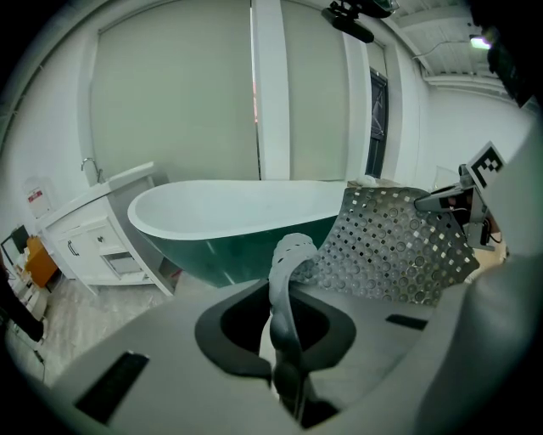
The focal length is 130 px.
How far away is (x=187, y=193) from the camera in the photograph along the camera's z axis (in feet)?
2.302

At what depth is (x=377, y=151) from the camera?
148.2 cm

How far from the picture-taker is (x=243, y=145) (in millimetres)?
949

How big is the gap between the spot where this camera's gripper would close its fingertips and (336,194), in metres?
0.979

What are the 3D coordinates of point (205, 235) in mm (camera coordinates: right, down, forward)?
(-158, 44, 285)

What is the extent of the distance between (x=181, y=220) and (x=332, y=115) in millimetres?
1551

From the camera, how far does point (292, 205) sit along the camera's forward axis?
101.0 cm

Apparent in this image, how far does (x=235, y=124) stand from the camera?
2.795ft

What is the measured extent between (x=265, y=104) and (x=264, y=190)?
0.637 meters

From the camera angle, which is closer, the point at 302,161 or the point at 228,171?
the point at 228,171

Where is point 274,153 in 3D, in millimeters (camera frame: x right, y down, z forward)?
(20, -491, 920)

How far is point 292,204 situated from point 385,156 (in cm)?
176.2

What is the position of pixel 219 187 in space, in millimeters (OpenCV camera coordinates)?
(-361, -208, 834)

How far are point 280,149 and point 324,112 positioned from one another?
0.662m

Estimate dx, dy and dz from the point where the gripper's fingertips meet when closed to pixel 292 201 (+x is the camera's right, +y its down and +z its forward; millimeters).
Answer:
(154, -178, 893)

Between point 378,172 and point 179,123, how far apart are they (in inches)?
98.60

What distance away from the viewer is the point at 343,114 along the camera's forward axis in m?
1.024

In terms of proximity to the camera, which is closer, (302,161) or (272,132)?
(272,132)

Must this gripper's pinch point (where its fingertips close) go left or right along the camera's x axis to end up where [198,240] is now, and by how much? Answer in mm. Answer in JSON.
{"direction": "left", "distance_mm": 182}

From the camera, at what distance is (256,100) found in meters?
0.775

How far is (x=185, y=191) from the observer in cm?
69.7

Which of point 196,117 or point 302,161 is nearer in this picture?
point 196,117

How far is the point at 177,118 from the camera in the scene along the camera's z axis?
2.262ft

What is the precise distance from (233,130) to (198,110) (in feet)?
1.027
